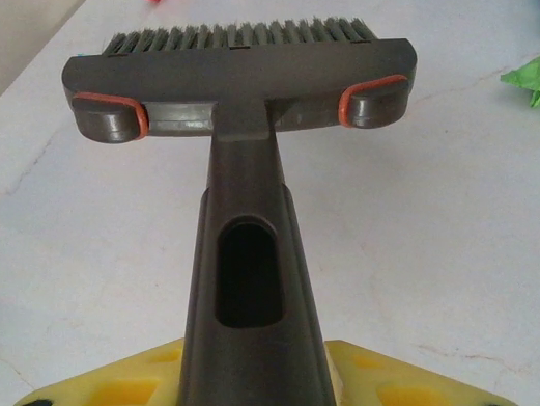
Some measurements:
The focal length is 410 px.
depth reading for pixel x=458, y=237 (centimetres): 22.0
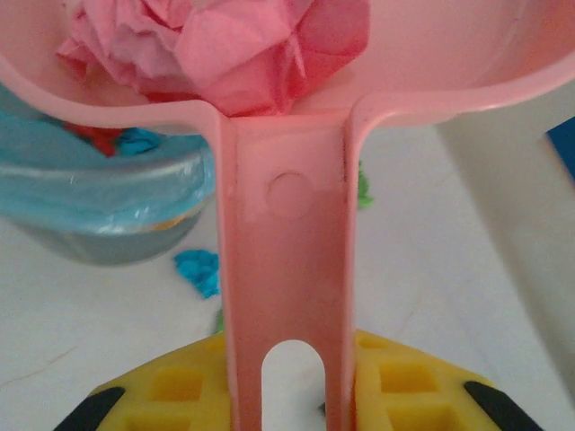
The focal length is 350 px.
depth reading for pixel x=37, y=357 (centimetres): 34.4
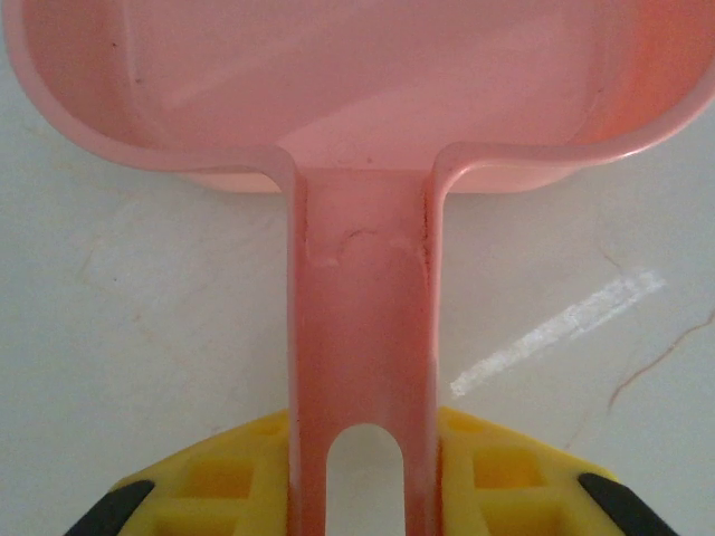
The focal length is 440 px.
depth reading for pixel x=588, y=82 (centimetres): 11.6
